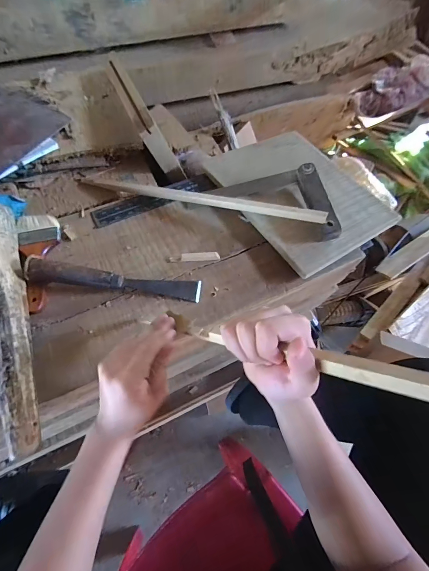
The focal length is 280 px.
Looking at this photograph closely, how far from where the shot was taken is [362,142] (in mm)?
1325

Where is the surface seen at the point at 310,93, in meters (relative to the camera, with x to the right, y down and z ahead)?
(0.370, -0.741, 1.097)

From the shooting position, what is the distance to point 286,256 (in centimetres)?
47.2

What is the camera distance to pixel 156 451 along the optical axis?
35.05 inches

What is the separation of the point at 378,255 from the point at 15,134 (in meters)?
1.048

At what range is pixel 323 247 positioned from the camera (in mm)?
471

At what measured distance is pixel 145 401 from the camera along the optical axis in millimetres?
311

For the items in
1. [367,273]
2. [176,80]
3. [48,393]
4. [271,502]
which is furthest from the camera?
[367,273]

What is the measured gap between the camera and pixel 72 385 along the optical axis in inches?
14.90

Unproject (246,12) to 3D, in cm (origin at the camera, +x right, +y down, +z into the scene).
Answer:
(9.6, -82.3, 85.6)

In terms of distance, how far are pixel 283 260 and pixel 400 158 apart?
119.0 centimetres

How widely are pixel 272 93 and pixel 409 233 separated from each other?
0.705m

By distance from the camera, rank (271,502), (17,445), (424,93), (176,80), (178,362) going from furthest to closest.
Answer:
(424,93), (176,80), (178,362), (271,502), (17,445)

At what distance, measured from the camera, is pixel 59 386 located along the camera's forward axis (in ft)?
1.229

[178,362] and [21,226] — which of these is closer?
[21,226]

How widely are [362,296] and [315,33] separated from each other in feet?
2.939

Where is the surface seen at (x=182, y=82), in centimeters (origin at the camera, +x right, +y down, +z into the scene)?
(-10.1, -64.3, 90.1)

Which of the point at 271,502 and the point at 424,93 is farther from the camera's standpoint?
the point at 424,93

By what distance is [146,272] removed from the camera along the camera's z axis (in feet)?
1.521

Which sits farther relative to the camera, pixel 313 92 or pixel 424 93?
pixel 424 93

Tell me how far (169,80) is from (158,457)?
116.6 centimetres

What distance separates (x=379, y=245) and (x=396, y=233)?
0.148m

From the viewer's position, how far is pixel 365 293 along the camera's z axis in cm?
107.1
